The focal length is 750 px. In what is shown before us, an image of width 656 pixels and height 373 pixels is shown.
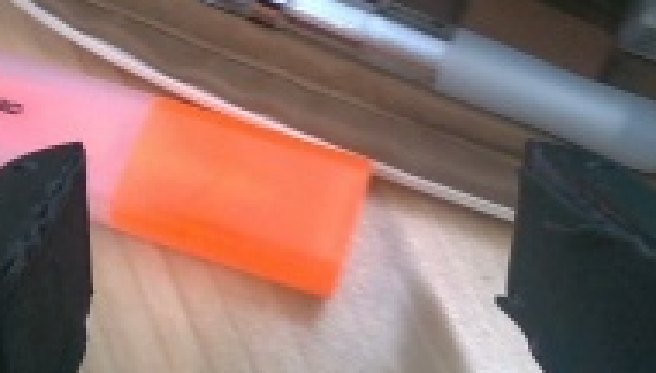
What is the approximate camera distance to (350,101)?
14.1 centimetres

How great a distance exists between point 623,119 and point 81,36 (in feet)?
0.323

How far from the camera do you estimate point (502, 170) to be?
13.9cm

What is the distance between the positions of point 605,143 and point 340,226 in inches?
1.92

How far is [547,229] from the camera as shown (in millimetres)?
91

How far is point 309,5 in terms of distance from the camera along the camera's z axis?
0.139 m

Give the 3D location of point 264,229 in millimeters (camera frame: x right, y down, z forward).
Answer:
(-11, 7, 125)

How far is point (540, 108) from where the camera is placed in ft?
0.444

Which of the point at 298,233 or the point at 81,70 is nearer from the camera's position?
the point at 298,233

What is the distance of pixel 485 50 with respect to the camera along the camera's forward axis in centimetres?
13.5

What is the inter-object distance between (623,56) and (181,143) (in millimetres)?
85

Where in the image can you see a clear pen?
[371, 29]

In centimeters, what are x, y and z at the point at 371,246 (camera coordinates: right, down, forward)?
(0.7, 1.1, 14.0)

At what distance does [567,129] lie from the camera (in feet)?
0.446

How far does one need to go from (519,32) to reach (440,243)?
0.041 m

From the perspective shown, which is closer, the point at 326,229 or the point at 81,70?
the point at 326,229

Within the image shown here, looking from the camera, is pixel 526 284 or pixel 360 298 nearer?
pixel 526 284

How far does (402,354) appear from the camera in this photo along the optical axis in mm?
133
